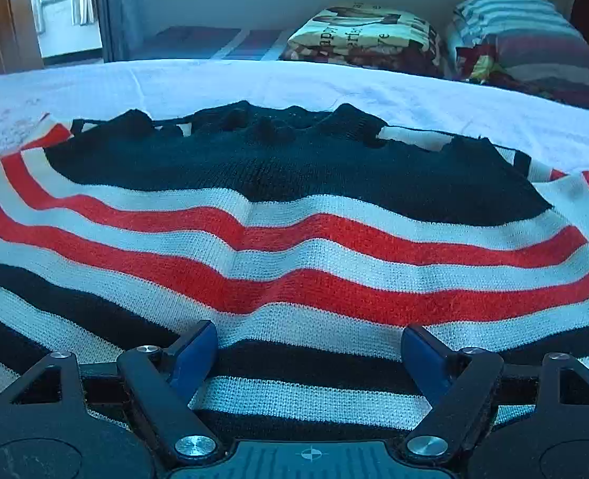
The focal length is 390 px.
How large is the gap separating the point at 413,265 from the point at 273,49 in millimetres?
1436

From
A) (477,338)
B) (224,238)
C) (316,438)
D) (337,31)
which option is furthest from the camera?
(337,31)

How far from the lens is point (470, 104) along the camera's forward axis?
381mm

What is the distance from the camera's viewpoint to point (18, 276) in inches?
6.63

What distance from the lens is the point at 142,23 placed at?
5.643 ft

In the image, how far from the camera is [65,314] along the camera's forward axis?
15.2 cm

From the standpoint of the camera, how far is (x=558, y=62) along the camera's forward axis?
3.132 feet

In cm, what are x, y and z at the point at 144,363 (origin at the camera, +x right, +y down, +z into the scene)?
(-3.6, 3.0, 8.7)

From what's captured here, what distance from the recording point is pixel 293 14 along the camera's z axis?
5.379 ft

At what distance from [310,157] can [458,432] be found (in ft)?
0.693

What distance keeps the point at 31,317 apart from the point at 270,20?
1.862 m

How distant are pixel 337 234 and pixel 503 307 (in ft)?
0.286

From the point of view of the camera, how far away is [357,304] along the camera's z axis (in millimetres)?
160

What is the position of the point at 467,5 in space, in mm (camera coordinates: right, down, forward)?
(715, -984, 1326)

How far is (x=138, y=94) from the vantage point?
404 mm

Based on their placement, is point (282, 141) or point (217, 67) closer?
point (282, 141)

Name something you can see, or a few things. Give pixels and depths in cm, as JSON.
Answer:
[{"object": "small knitted sweater", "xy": [313, 241], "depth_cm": 17.9}]

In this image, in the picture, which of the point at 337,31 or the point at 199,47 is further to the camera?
the point at 199,47
